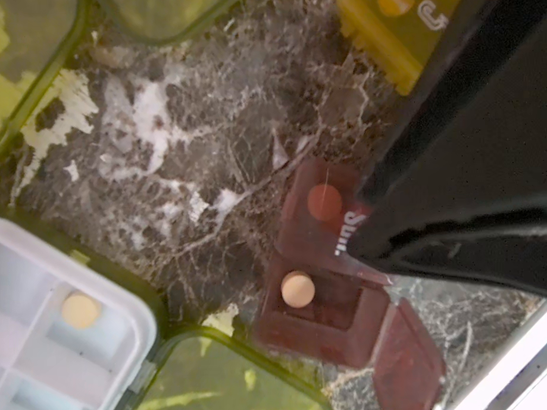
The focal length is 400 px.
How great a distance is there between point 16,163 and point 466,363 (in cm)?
17.1

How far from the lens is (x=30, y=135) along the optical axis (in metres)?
0.133

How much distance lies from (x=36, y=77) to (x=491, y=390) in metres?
0.190

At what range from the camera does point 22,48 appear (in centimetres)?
12.8

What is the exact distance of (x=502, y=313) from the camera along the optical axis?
0.143 m

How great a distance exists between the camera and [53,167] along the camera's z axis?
0.135m

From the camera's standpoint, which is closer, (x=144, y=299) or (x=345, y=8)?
(x=345, y=8)

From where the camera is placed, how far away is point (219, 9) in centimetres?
12.4

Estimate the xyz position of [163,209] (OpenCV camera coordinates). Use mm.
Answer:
(-36, 2, 137)

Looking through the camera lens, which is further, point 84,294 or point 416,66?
point 84,294

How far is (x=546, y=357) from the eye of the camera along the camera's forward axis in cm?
14.7

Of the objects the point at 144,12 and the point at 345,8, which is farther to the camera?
the point at 144,12

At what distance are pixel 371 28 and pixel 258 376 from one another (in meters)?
0.115

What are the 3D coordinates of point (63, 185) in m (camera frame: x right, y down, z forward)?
(-0.068, -0.006, 0.136)

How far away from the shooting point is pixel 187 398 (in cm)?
14.8

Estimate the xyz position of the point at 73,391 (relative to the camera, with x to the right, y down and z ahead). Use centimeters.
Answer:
(-6.2, 5.5, 12.8)

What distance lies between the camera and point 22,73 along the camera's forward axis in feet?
0.423

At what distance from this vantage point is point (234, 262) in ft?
0.460

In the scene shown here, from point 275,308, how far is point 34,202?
8.6 centimetres

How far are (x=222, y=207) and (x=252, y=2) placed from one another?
0.201 ft

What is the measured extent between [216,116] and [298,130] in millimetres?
27
